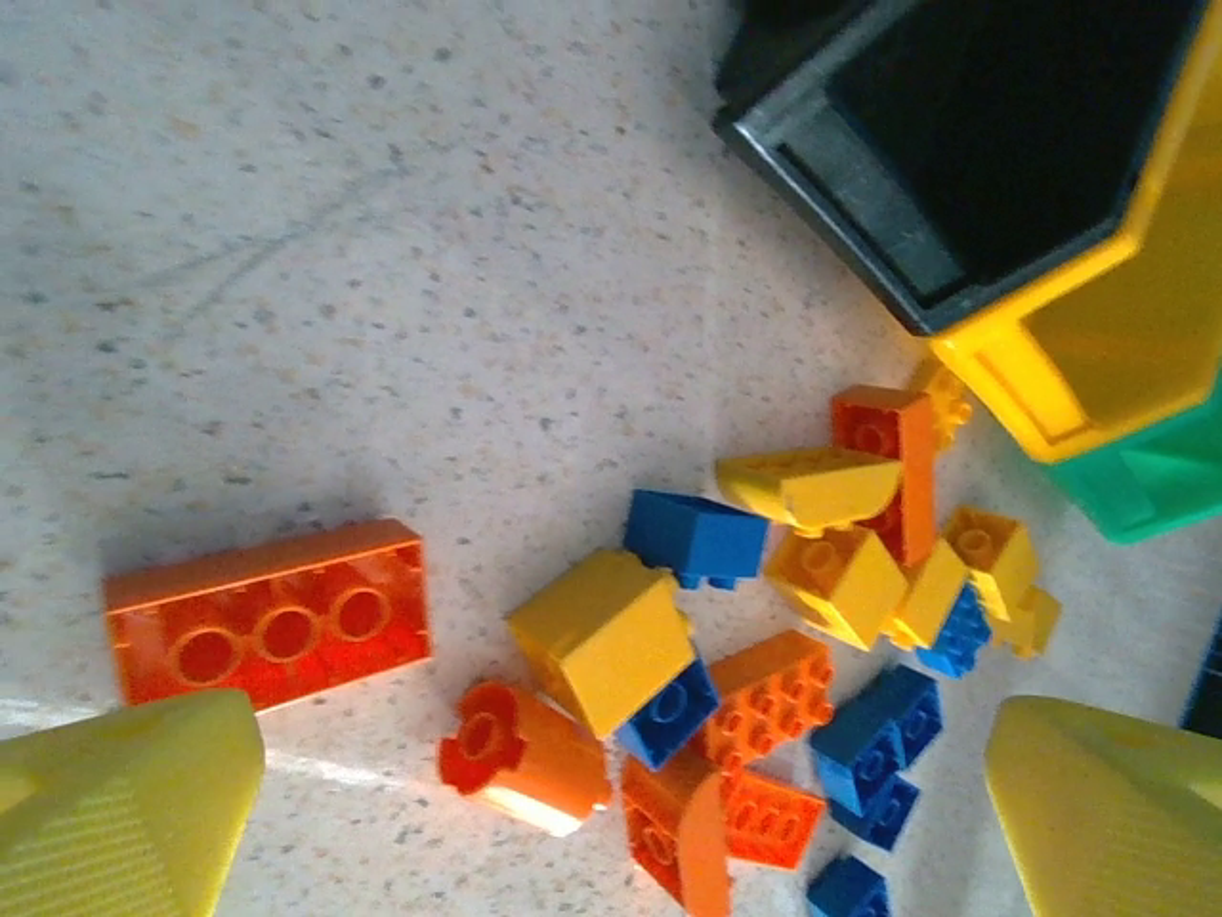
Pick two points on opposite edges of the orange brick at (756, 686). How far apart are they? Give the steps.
Actual size ≈ 3.6 cm
Endpoints: (738, 654), (787, 740)
Size in the image = √((787 − 738)² + (740 − 654)²) = 99 px
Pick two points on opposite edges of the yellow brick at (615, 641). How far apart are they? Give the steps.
Actual size ≈ 4.3 cm
Endpoints: (560, 577), (657, 690)
Size in the image = √((657 − 560)² + (690 − 577)²) = 149 px
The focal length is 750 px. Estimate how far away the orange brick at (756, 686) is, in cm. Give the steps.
Distance = focal length × actual size ÷ size in the image = 750 × 3.6 ÷ 99 = 27.3 cm
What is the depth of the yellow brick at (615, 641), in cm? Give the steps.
Distance = focal length × actual size ÷ size in the image = 750 × 4.3 ÷ 149 = 21.6 cm
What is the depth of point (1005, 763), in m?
0.090
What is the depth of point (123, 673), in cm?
14.3
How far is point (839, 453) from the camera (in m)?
0.279
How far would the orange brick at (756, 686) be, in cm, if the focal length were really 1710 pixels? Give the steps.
Distance = focal length × actual size ÷ size in the image = 1710 × 3.6 ÷ 99 = 62.2 cm
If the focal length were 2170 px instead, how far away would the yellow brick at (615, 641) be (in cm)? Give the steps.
Distance = focal length × actual size ÷ size in the image = 2170 × 4.3 ÷ 149 = 62.6 cm
